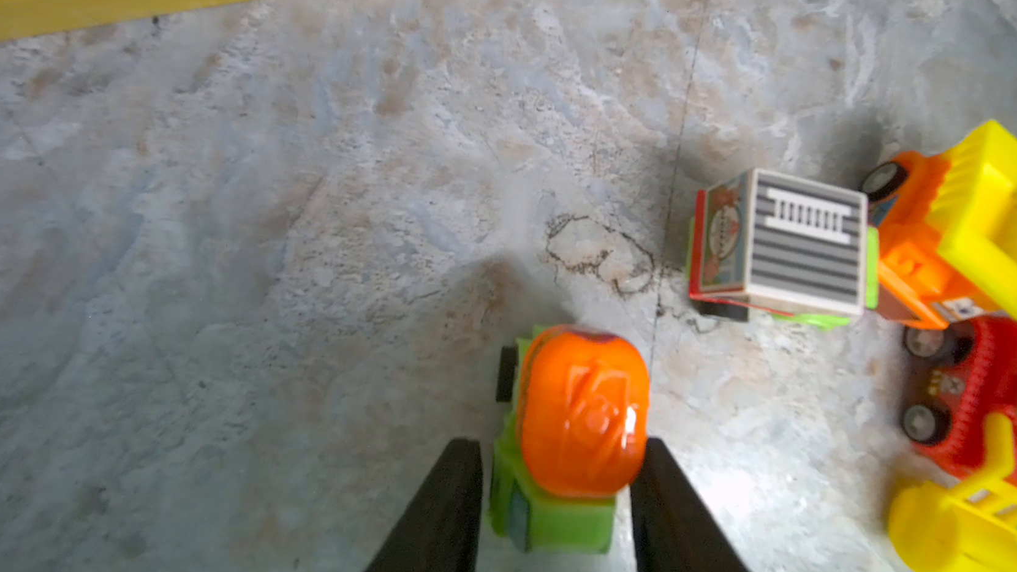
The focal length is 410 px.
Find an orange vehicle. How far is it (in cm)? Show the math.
Position in the image: (968, 207)
Endpoints: (960, 142), (973, 317)
Size in the image = √((973 − 960)² + (317 − 142)²) = 175 px
True size ≈ 4.3 cm
Distance = focal length × true size / size in the image = 410 × 4.3 / 175 = 10.1 cm
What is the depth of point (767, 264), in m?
0.086
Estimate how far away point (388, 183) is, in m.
0.117
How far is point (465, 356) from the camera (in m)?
0.112
